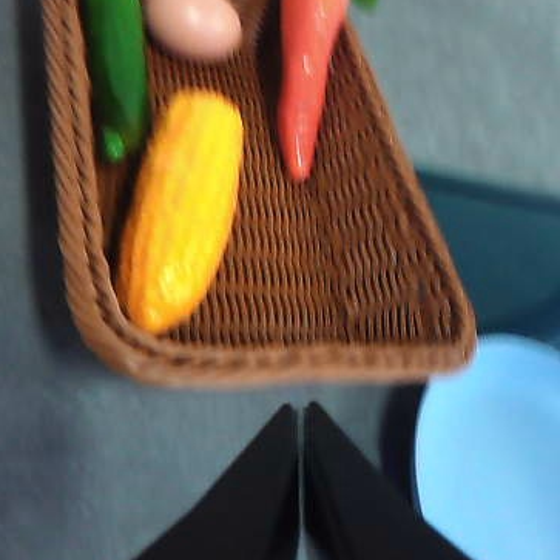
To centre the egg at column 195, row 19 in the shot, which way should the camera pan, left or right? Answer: Left.
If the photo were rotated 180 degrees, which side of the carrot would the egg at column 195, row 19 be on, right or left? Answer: Right.
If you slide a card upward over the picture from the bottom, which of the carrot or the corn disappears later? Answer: The carrot.
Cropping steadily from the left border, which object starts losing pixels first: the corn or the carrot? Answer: The corn.
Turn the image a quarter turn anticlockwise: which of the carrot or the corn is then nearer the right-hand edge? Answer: The corn.
